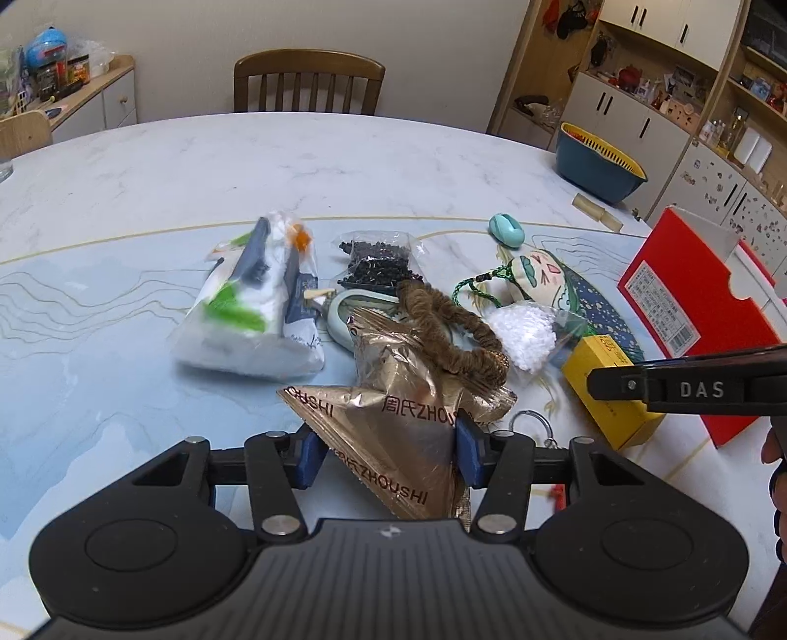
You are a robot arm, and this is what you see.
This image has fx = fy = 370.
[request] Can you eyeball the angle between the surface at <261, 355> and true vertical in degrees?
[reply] 6
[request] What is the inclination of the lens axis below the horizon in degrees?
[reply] 46
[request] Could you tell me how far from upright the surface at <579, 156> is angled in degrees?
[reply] 20
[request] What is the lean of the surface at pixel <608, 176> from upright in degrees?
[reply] 21
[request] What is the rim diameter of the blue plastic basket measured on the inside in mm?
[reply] 174
